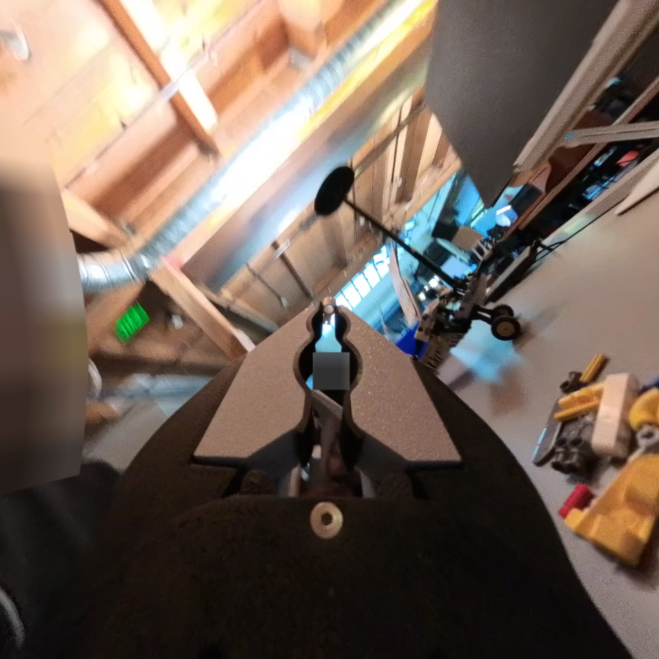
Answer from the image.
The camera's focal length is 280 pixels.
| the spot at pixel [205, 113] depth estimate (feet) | 7.0 |
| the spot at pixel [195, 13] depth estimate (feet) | 6.6 |
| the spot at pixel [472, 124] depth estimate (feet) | 1.6 |
